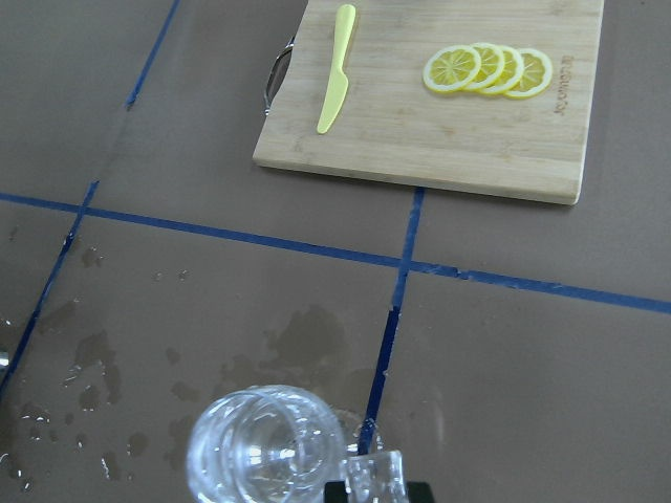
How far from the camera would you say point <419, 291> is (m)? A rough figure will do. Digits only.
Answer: 0.45
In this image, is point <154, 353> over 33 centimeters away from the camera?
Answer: Yes.
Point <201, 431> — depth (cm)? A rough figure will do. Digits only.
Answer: 25
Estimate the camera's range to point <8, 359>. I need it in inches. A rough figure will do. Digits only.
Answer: 21
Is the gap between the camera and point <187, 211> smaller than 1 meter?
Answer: Yes.
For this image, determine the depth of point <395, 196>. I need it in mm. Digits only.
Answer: 493
